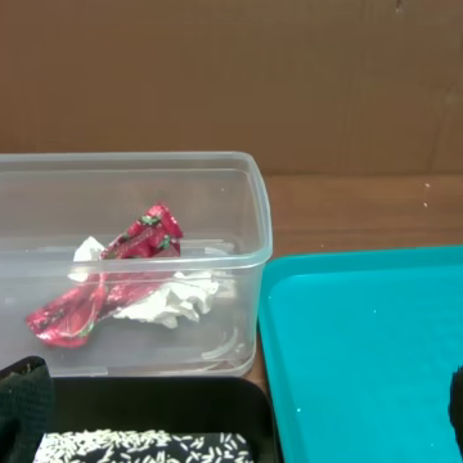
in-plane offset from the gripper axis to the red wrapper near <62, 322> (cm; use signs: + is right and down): -12.4, 10.0
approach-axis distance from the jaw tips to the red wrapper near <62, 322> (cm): 14.7
